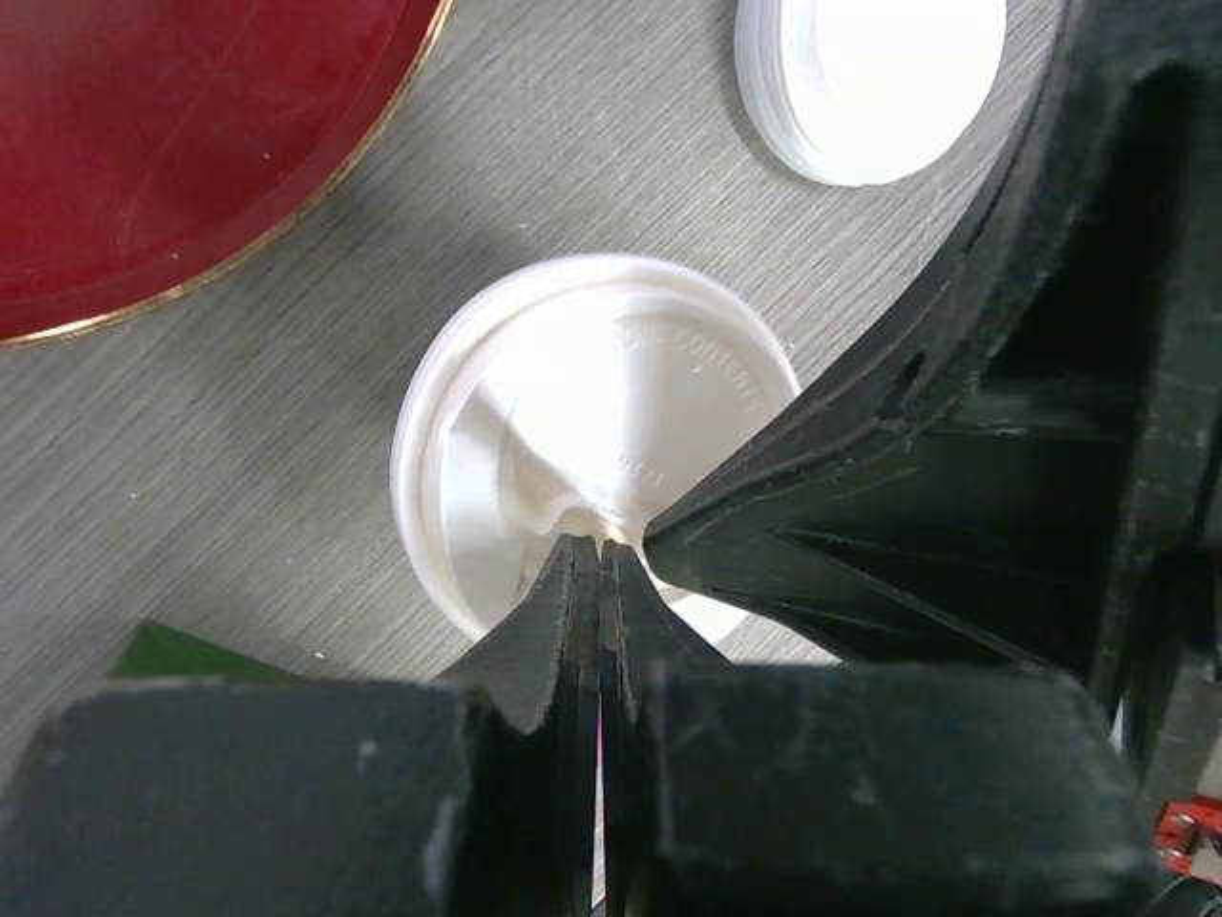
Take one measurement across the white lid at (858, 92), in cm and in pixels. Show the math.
True span ≈ 8.3 cm
Edges: (741, 92), (988, 92)
Apparent span = 988 − 741 = 247 px
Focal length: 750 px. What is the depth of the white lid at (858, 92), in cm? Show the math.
Depth = focal length × true span ÷ apparent span = 750 × 8.3 ÷ 247 = 25.2 cm
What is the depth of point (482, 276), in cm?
24.2
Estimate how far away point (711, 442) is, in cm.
15.1
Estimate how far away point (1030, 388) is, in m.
0.07
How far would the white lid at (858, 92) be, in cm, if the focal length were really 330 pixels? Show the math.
Depth = focal length × true span ÷ apparent span = 330 × 8.3 ÷ 247 = 11.1 cm
